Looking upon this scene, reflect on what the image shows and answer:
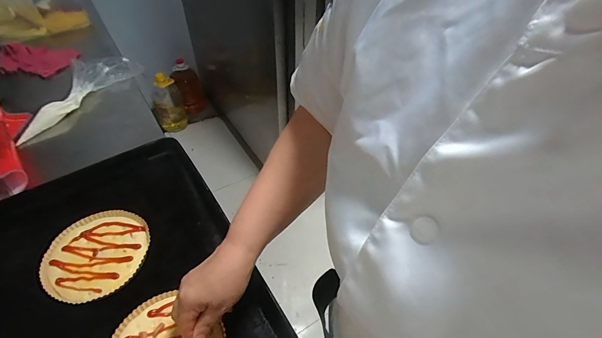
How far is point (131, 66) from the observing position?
915 millimetres

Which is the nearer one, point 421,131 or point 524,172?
point 524,172

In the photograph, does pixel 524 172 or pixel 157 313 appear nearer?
pixel 524 172

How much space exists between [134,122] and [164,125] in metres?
1.341

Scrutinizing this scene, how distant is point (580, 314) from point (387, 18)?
0.157m

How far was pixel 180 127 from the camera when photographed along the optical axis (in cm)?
213.2

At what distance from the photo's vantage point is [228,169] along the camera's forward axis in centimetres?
186.5

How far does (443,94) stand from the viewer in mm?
155

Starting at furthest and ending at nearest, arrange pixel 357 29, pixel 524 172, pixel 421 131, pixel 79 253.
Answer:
pixel 79 253
pixel 357 29
pixel 421 131
pixel 524 172

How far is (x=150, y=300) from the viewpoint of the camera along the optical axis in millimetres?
451

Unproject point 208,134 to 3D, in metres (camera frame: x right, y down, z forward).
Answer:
(-0.569, -0.215, 2.011)

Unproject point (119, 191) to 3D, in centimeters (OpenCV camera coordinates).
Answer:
(-32.9, 4.0, 58.8)

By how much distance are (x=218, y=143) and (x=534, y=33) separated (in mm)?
1964

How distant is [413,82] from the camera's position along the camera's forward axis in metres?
0.175

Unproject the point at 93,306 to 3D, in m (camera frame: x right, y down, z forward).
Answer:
(-0.305, 0.202, 0.478)

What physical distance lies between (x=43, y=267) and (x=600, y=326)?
0.623m

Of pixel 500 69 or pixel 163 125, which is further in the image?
pixel 163 125

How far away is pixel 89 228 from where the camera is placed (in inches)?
20.89

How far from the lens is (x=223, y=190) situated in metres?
1.641

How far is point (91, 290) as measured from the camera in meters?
0.462

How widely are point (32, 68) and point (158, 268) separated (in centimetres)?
78.3

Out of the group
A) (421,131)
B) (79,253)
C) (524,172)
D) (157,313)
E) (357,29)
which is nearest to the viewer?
(524,172)
